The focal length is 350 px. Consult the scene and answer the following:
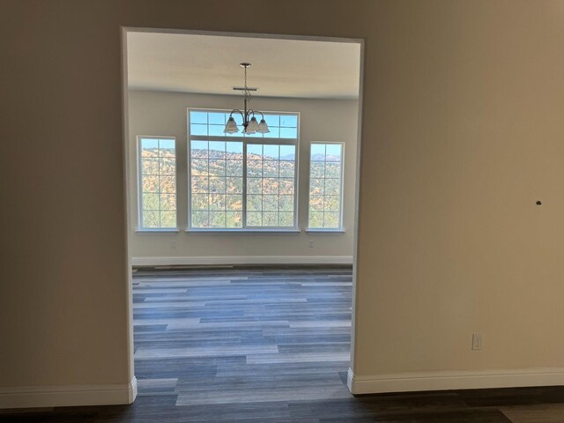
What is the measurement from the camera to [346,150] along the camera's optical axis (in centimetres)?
565

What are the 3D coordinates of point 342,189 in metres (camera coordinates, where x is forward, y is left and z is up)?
(5.73, -1.00, 0.36)

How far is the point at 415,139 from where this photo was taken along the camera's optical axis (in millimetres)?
2119

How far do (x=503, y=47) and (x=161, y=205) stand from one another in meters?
4.75

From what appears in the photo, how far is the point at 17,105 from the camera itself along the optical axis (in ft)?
6.24

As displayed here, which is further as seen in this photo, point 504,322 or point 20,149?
point 504,322

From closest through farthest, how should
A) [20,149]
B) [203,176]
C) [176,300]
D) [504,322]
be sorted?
[20,149] → [504,322] → [176,300] → [203,176]

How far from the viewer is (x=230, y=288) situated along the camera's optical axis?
4.38 meters

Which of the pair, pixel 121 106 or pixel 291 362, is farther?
pixel 291 362

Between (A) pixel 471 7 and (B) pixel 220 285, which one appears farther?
(B) pixel 220 285

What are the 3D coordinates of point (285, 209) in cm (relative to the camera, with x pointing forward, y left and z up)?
(571, -7, 4)

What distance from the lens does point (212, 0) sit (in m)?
1.93

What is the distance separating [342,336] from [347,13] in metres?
2.51

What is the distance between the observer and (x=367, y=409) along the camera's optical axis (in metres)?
2.13

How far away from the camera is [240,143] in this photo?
550 cm

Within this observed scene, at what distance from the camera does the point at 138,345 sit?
9.40 ft

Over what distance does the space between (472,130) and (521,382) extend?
5.73 ft

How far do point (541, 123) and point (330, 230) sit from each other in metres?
3.73

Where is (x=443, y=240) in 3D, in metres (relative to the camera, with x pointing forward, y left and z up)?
(2.21, -1.03, -0.18)

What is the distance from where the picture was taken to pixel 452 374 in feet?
7.64

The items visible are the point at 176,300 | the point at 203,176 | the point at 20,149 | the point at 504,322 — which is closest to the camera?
the point at 20,149

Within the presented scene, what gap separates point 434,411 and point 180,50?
3540 millimetres

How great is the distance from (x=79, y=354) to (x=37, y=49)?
5.74ft
